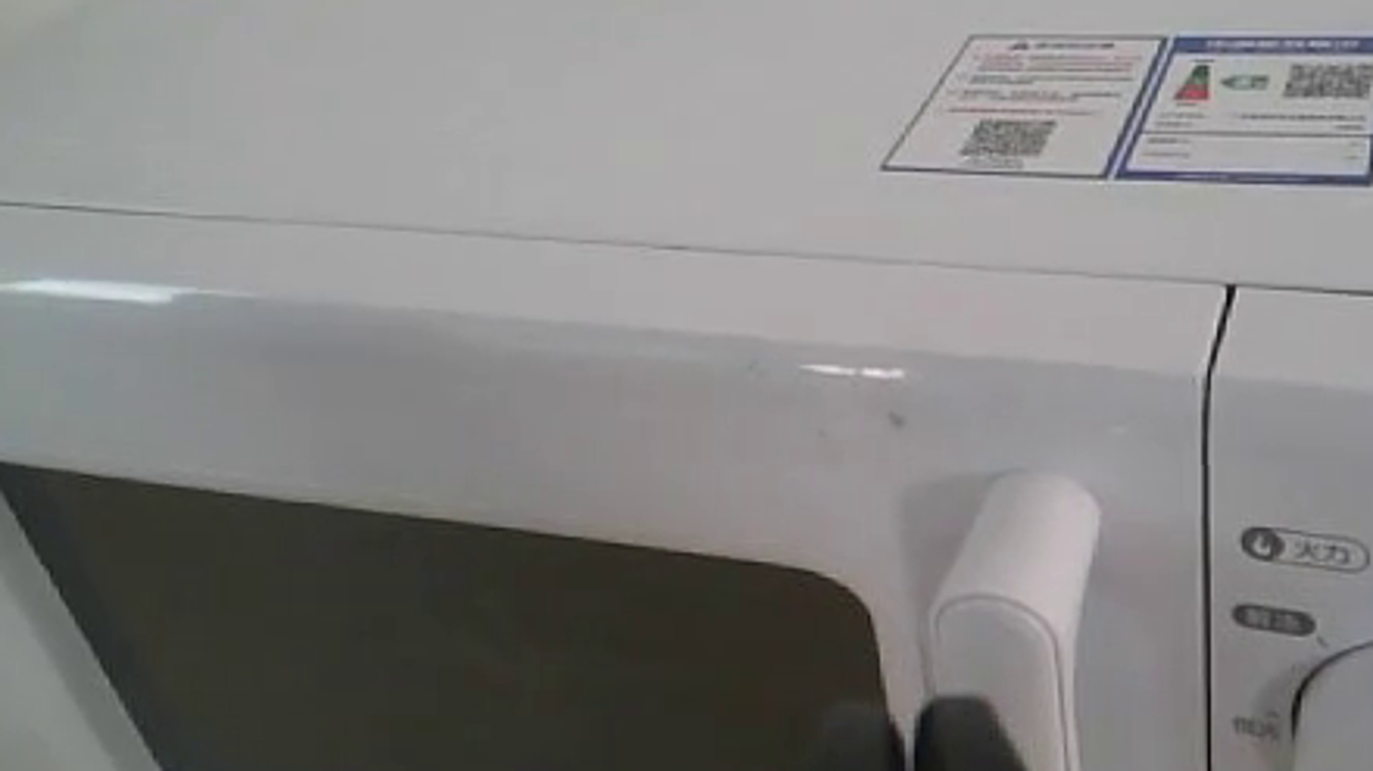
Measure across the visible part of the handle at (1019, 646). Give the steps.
True size ≈ 2.3 cm
Endpoints: (929, 640), (1076, 651)
Size in pixels = √((1076 − 929)² + (651 − 640)²) = 147 px
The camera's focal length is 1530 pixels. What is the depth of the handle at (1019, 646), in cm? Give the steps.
Depth = focal length × true size / size in pixels = 1530 × 2.3 / 147 = 23.9 cm
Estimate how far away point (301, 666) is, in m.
0.38
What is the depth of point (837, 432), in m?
0.27
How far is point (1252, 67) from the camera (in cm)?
33.1
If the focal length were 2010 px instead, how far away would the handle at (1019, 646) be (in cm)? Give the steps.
Depth = focal length × true size / size in pixels = 2010 × 2.3 / 147 = 31.4 cm
